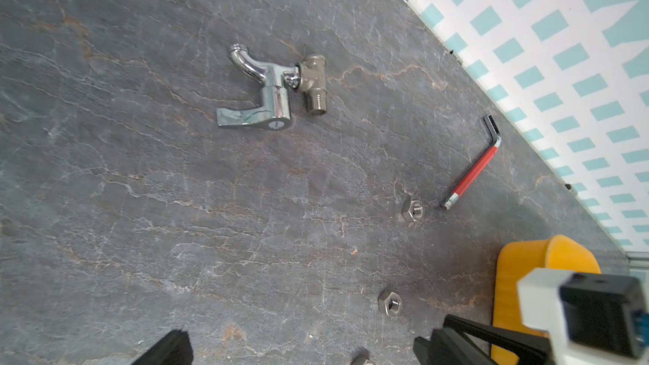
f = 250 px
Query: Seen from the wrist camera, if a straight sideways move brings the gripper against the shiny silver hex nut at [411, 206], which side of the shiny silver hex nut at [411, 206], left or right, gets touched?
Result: Left
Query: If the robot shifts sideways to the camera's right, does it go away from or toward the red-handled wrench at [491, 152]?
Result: Toward
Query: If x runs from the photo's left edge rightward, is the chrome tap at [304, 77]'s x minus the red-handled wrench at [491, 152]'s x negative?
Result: Yes
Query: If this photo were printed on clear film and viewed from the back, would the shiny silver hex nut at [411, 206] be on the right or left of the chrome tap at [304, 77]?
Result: Left
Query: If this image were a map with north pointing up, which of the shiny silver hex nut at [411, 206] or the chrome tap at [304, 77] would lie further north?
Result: The chrome tap
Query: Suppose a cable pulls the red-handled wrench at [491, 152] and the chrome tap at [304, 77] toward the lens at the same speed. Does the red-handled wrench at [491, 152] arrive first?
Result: No
